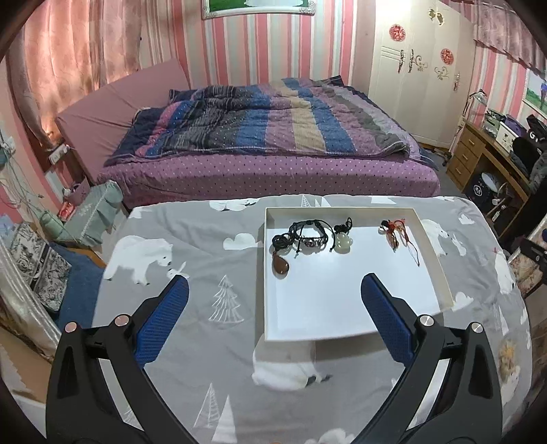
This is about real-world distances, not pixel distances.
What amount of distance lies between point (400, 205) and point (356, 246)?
185 mm

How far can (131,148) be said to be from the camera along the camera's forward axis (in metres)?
1.112

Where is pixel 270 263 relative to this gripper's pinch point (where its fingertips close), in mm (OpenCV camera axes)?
(-5, 42, 219)

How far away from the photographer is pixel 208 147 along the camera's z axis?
1082 millimetres

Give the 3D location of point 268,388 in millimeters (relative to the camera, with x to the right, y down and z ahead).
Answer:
(-7, 229, 215)

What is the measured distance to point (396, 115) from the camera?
198.6 centimetres

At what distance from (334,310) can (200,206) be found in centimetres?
33.4

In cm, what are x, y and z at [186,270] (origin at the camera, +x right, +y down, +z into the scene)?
(-15.0, 9.1, 33.7)

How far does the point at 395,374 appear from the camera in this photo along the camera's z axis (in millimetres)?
210

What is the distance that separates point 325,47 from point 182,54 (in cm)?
183.3

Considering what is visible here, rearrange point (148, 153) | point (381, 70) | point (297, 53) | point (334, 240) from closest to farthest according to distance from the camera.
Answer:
point (334, 240), point (148, 153), point (381, 70), point (297, 53)

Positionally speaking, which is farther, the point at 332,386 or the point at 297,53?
the point at 297,53

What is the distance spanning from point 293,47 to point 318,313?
279.6 cm

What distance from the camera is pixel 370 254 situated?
36.0cm

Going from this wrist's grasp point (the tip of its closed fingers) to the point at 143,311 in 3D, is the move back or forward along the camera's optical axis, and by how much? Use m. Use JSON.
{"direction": "back", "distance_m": 0.059}

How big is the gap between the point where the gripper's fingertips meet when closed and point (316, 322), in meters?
0.203

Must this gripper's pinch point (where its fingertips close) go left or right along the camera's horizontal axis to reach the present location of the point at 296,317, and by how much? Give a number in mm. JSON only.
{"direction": "right", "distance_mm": 34}

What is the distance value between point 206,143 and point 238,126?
0.256 metres

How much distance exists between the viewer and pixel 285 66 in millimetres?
2158

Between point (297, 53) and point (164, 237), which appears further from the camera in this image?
point (297, 53)

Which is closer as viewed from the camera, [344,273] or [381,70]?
[344,273]

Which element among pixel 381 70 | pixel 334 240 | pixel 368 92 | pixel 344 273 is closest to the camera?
pixel 344 273

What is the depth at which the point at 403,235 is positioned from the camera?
38.5 cm

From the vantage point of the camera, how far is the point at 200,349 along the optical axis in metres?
0.249

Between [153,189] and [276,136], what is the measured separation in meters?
0.756

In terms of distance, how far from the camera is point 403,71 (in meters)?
1.573

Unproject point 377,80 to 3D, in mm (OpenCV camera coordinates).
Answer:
(1123, -1488, 1715)
